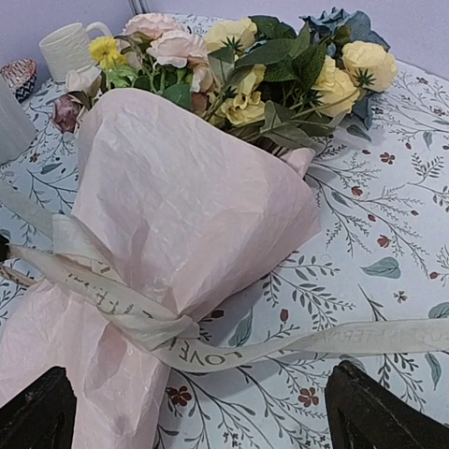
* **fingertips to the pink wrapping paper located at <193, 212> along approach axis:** 124 millimeters
